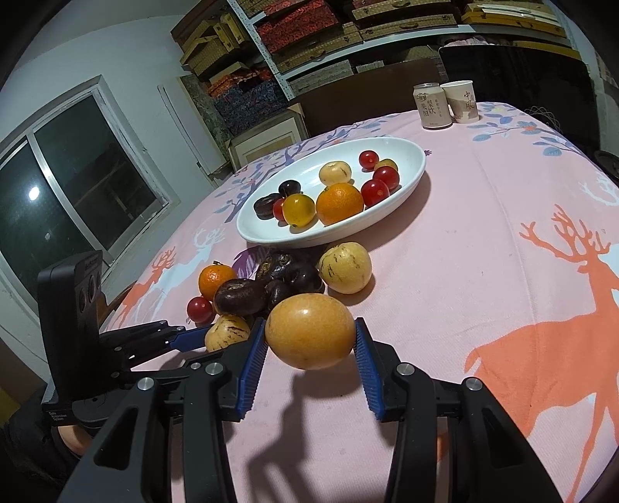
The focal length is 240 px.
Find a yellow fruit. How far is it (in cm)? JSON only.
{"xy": [309, 330], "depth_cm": 10.2}
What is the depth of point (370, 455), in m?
0.093
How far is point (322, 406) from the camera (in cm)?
12.7
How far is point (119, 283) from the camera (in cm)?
99.1
